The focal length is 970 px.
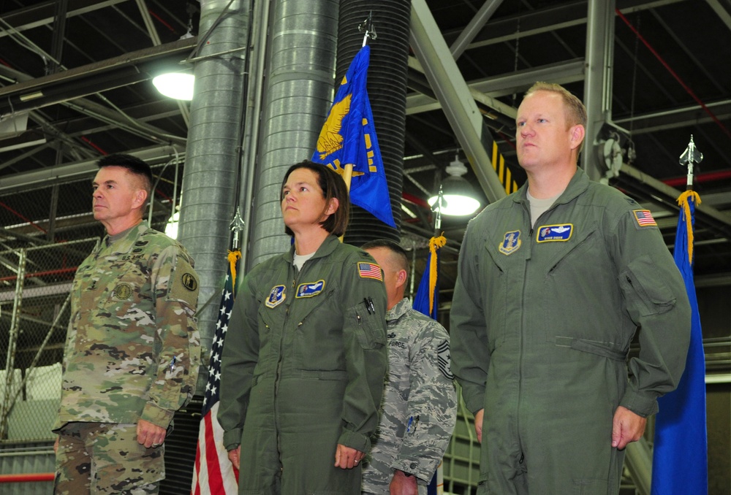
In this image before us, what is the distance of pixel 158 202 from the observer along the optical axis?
596 inches

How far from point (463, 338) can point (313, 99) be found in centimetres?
317

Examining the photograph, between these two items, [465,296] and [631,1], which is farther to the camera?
[631,1]

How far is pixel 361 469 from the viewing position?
331cm

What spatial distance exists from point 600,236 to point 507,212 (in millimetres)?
326

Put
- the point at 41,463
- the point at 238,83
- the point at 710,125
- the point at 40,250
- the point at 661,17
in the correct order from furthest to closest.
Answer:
the point at 40,250
the point at 710,125
the point at 661,17
the point at 41,463
the point at 238,83

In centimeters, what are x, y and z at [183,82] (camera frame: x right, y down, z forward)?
(-180, -164, 965)

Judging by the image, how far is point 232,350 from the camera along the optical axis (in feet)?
11.9

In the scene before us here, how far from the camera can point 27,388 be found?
11.6 meters

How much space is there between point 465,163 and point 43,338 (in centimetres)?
800

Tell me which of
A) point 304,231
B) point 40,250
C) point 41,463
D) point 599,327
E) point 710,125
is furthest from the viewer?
point 40,250

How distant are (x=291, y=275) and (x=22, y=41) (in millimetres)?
9182

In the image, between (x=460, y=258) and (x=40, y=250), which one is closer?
(x=460, y=258)

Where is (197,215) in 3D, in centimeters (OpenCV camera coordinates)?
(-120, -23, 694)

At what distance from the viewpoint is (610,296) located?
2.83 metres

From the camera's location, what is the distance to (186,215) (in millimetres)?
7047

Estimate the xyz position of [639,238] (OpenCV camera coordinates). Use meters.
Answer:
(0.79, -0.03, 2.80)

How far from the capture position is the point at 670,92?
38.0 ft

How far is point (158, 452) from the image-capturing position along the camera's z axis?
3643 mm

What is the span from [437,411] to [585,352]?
56.7 inches

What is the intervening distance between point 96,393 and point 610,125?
13.9 feet

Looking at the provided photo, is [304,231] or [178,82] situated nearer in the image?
[304,231]

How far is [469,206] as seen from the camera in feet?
40.1
